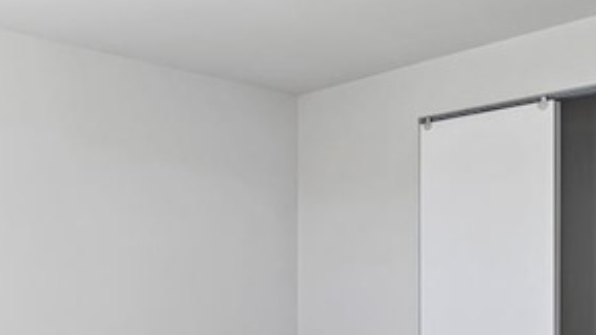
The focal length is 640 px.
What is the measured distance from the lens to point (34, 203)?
139 inches

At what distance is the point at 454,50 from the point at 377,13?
811 mm

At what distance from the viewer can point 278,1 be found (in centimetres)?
306

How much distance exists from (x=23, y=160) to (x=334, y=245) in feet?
6.82

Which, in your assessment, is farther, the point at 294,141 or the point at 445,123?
the point at 294,141

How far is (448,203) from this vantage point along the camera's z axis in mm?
3817

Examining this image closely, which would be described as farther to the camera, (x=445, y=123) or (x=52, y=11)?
(x=445, y=123)

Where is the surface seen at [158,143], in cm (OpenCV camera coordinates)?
(-87, -13, 408)

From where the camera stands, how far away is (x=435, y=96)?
396cm

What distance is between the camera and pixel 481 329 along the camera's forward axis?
3.58 meters

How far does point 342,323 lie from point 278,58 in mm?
1847

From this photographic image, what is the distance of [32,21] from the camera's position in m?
3.38

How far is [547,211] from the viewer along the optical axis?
3330 millimetres

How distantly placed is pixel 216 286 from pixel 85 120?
4.41 ft

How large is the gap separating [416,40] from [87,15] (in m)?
1.72

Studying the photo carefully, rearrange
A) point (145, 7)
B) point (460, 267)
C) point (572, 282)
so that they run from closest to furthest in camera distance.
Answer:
1. point (145, 7)
2. point (460, 267)
3. point (572, 282)

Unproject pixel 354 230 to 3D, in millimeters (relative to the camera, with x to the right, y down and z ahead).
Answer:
(399, 445, 4372)

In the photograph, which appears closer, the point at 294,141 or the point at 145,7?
the point at 145,7

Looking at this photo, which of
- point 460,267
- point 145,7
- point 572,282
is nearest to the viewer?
point 145,7

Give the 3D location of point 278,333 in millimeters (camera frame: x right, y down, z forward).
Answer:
(-141, 1228, 4569)

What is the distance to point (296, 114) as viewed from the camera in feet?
16.0

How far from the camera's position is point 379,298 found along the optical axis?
13.7ft

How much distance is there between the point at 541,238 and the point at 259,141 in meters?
2.10
